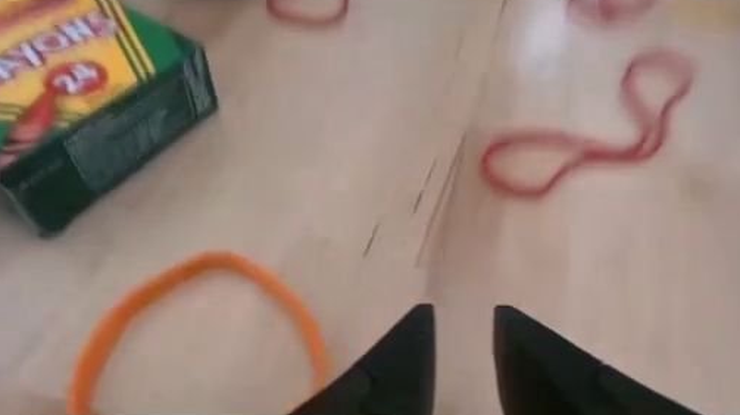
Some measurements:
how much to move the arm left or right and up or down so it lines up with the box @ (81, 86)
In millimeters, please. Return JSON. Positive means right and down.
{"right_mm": -108, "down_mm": -53}

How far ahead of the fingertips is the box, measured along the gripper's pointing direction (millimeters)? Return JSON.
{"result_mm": 45}

